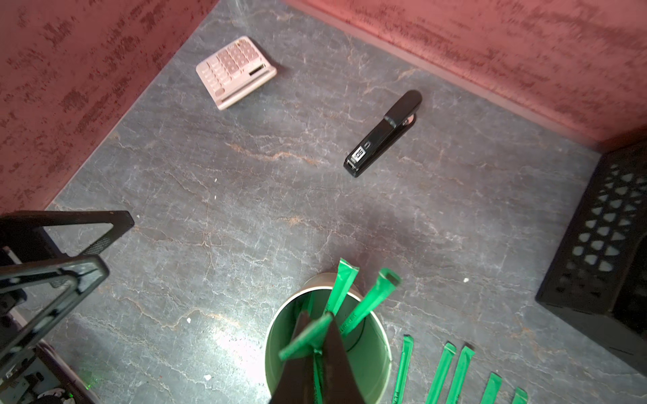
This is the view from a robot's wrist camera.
Let me check the distance from the stapler located at (x=383, y=135) to the straw located at (x=305, y=341). Report lengths in m. Answer: It's about 0.321 m.
Which one's nearer, point (x=123, y=318) or the straw located at (x=305, y=341)? Answer: The straw located at (x=305, y=341), by the look of it.
Could you work out the distance between point (x=82, y=352) and point (x=567, y=141) in m? Answer: It comes to 0.833 m.
